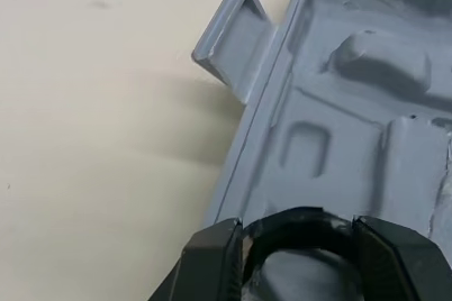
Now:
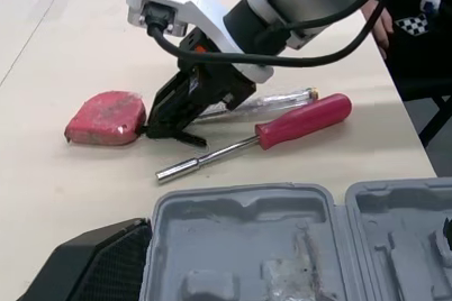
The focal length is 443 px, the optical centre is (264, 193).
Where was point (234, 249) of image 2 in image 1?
[415, 38]
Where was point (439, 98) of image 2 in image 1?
out of view
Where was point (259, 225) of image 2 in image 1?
out of view
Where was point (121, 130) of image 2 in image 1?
out of view
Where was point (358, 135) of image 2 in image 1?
out of view
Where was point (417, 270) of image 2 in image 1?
out of view
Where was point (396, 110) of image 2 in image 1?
out of view
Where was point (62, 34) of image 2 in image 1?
out of view
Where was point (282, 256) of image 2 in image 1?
out of view
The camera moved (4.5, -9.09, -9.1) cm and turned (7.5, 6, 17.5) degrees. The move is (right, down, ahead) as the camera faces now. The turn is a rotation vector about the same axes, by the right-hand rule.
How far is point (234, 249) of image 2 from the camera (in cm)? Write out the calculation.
Same point in image 1: (415, 38)
Lens distortion: small
Without the rotation = (415, 38) rotated by (-7.5, -6, -17.5) degrees = (319, 74)
Disparity in y = 74 - 249 = -175 px
Pixels from centre = 74 - 193 = -119 px
Depth = (focal length * move down - pixels from centre * move ahead) / disparity = (443 * (-9.09) - (-119) * (-9.1)) / (-175) = (-4026.87 - 1082.9) / (-175) = -5109.77 / (-175) = 29.2 cm
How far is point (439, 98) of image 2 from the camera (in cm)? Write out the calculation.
Same point in image 1: out of view, so can't triangulate
Depth: about 100.7 cm
